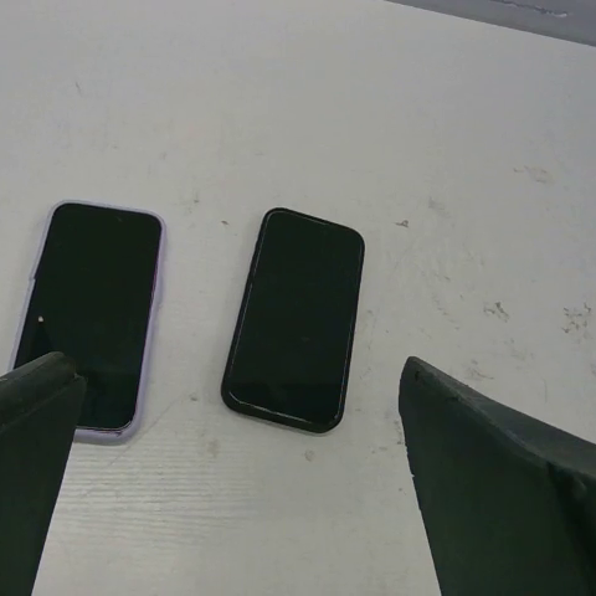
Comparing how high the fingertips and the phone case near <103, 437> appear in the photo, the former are higher.
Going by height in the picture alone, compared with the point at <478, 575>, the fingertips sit higher.
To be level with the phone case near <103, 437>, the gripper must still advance 0.05 metres.
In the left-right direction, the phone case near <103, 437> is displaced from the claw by 0.08 metres left.
